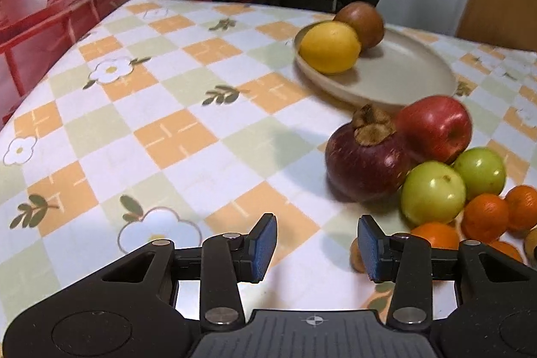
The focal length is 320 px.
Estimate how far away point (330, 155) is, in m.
0.210
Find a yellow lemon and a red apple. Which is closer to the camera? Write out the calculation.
Yellow lemon: at (330, 46), depth: about 30.3 cm
Red apple: at (434, 125), depth: about 22.8 cm
Depths: 22.8 < 30.3
Answer: red apple
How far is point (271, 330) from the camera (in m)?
0.056
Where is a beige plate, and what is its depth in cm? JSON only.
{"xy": [401, 71], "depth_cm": 37.1}
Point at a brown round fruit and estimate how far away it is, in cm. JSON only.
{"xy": [360, 16], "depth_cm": 35.5}
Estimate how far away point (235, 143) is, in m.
0.250
